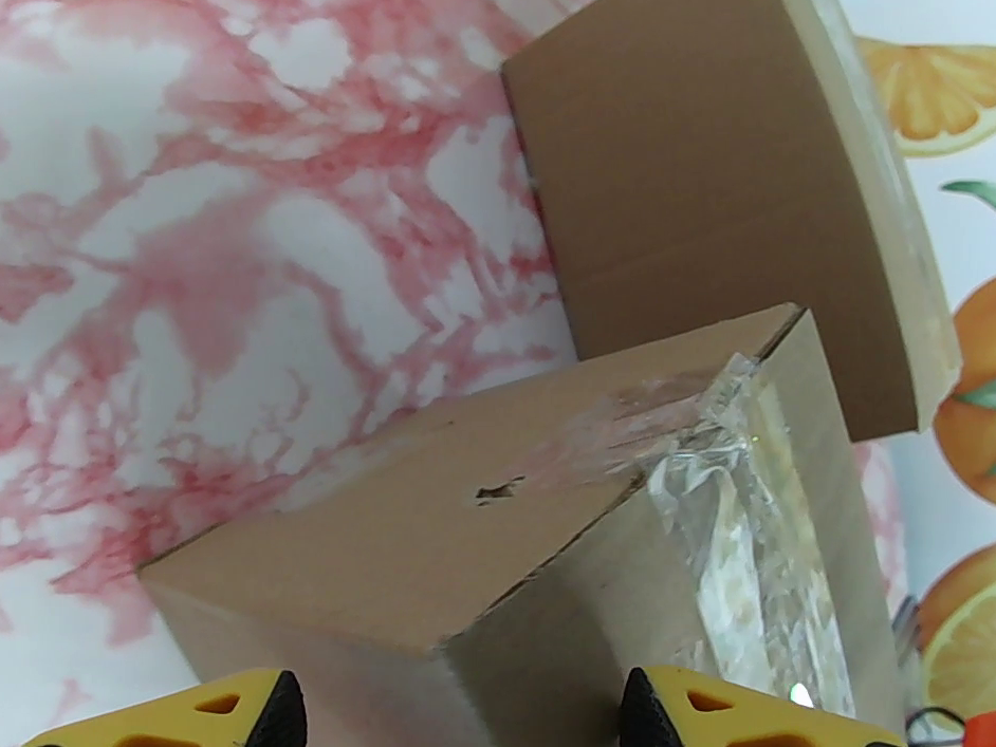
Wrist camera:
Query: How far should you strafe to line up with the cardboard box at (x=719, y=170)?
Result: 4.9 inches to the right
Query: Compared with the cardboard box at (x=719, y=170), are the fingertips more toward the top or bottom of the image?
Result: bottom
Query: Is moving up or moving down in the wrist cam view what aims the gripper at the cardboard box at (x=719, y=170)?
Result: up
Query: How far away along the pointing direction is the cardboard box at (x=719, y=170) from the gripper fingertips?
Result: 8.6 inches
